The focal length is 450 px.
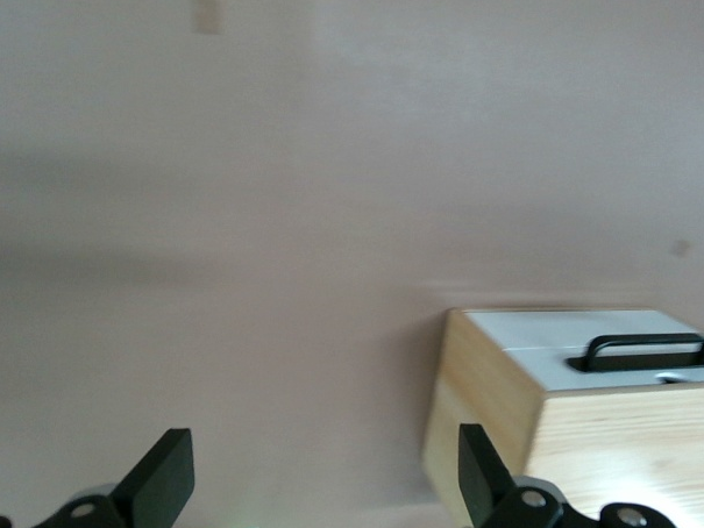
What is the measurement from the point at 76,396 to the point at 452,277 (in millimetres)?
469

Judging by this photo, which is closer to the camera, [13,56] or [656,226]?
[13,56]

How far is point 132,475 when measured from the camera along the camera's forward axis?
11.9cm

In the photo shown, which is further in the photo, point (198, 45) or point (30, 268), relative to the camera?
point (30, 268)

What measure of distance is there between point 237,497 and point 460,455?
570 mm

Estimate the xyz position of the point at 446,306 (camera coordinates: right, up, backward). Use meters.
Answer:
(0.124, -0.056, -0.592)

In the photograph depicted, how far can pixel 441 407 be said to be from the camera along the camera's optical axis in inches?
23.62

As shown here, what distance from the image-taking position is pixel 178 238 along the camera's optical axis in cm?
48.5

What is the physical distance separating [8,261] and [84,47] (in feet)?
0.734

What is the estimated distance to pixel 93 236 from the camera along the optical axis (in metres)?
0.464

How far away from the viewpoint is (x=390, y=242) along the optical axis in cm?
54.3

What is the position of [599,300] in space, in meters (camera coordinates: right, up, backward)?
(0.361, -0.053, -0.650)

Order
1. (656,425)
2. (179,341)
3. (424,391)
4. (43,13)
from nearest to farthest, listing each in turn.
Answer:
(43,13) → (656,425) → (179,341) → (424,391)

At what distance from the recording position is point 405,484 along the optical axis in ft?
2.231

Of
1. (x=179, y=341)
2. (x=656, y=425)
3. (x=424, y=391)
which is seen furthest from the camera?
(x=424, y=391)

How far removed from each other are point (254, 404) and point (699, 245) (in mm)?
681

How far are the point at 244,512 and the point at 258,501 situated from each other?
0.025 metres

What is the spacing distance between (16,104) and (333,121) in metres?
0.295

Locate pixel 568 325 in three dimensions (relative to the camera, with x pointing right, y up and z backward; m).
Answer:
(0.278, -0.078, -0.573)

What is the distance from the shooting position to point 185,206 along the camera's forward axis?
0.475 meters

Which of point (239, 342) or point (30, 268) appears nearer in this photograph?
point (30, 268)

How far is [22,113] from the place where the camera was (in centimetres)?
41.5

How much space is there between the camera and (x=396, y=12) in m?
0.460
